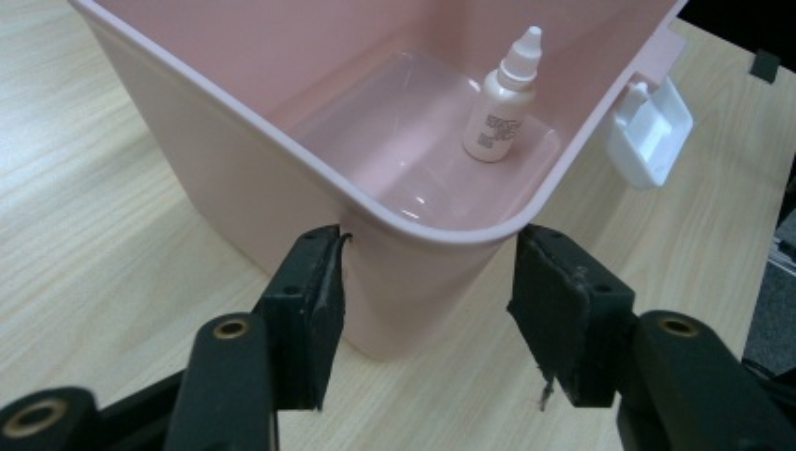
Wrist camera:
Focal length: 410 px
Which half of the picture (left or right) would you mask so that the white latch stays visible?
left
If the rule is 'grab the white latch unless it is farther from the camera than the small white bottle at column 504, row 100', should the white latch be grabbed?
yes
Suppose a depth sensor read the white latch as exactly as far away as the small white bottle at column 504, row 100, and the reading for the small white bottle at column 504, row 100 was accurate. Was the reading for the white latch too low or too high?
too high
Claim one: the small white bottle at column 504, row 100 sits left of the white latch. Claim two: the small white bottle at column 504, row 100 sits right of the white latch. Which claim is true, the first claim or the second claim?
the first claim
